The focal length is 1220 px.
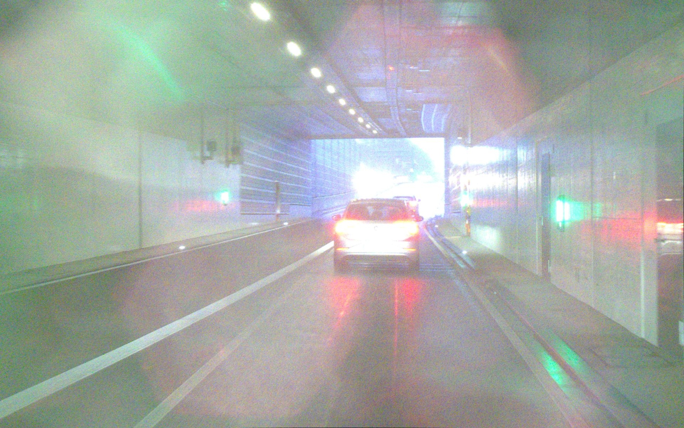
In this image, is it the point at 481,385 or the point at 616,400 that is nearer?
the point at 616,400

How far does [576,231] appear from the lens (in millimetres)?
18656

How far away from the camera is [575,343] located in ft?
41.4

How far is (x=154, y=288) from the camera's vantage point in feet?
62.6

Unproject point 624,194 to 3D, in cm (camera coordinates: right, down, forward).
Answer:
(339, -17, 1454)

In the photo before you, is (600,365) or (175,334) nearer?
(600,365)

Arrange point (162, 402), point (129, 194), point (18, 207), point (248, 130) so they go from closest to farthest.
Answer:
point (162, 402)
point (18, 207)
point (129, 194)
point (248, 130)

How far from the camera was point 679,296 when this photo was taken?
11347mm

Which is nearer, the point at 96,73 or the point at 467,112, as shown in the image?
the point at 96,73

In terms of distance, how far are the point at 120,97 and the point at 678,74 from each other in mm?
19120

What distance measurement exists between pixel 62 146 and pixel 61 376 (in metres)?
14.6

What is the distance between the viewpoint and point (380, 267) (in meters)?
22.9

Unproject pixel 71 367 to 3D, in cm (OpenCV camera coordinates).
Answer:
(-227, 133, 1035)

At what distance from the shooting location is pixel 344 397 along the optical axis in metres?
9.38

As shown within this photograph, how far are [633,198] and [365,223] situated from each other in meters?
9.62

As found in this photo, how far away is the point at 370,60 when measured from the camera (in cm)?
3195

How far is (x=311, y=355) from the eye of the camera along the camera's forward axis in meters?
11.5

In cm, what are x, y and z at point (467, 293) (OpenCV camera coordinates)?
(202, 131, 1932)

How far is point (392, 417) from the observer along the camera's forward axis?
8419mm

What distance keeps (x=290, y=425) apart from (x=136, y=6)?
631 inches

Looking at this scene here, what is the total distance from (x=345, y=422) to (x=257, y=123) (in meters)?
42.3

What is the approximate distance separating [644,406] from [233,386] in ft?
10.3

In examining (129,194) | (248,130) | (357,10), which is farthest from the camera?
(248,130)
